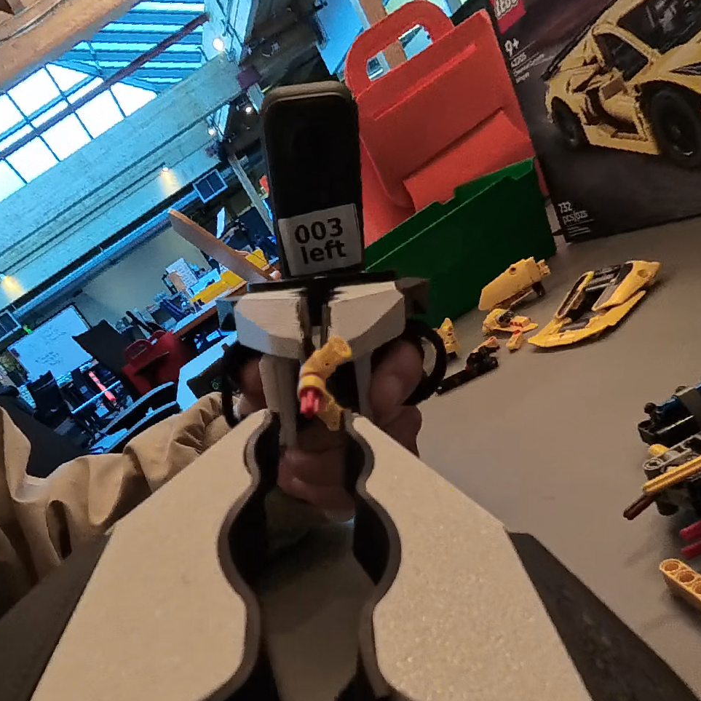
Compare the point at <599, 242> with the point at <172, 461>: which one is closer to the camera? point at <172, 461>
Does the point at <587, 183> sit beyond the 120 centimetres mark from the camera? (Y/N) N
From this vantage point, how far off is the point at <638, 127>? I need it in cm. Digits only. 57.6
Camera-to-point at <78, 490> range? I need it in cm. Digits only. 40.4
Is distance camera to the point at <667, 452> smaller than 10 centimetres? (Y/N) N
Please report the distance between the lens and the point at <258, 377>. I need it in cm. Digits only. 23.3
